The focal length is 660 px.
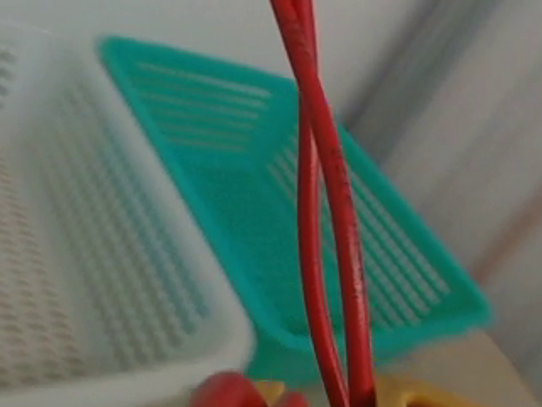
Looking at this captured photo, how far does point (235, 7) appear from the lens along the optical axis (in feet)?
2.504

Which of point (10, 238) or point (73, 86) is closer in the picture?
point (10, 238)

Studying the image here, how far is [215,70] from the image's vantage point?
66.2 centimetres

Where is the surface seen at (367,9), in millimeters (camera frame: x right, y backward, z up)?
(130, -867, 261)

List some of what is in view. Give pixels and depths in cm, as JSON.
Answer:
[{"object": "teal basket", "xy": [191, 105], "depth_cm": 66.9}]

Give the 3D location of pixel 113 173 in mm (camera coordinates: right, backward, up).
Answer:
(-113, -486, 23)

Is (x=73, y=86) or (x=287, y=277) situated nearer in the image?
(x=73, y=86)

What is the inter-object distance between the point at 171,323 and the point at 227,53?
46.6cm

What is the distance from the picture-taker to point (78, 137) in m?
0.517

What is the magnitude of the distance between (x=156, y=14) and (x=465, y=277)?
1.408 ft

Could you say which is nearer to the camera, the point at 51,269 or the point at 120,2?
the point at 51,269

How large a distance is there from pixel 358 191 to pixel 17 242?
1.073 feet

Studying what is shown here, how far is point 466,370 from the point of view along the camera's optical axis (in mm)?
670

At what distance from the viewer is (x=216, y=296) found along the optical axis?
0.401 meters

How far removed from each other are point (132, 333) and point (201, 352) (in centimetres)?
6.7

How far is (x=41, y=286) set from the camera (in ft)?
1.528

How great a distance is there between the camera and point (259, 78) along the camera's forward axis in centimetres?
70.0

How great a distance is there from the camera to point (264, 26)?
80.6 cm
